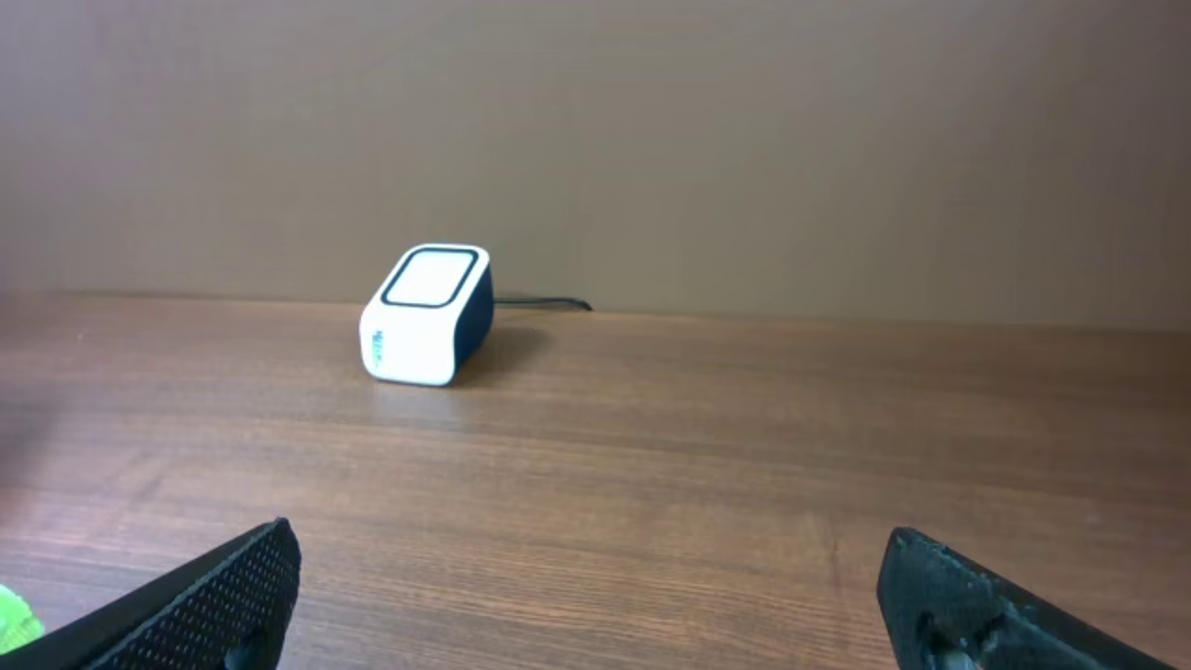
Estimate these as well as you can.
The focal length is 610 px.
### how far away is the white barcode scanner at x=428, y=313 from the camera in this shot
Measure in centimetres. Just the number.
50.0

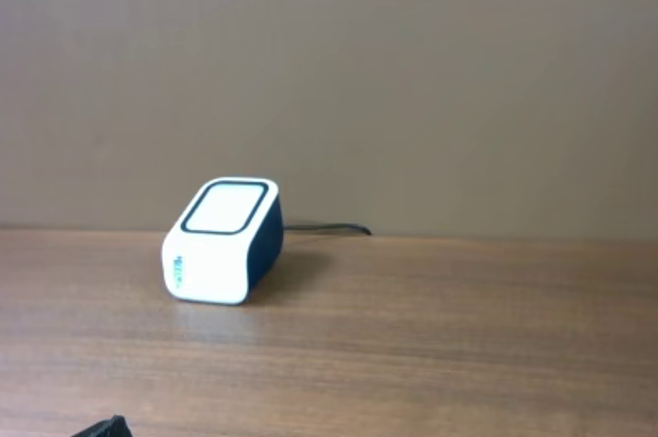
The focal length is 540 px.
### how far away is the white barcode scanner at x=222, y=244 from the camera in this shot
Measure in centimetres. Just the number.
49.4

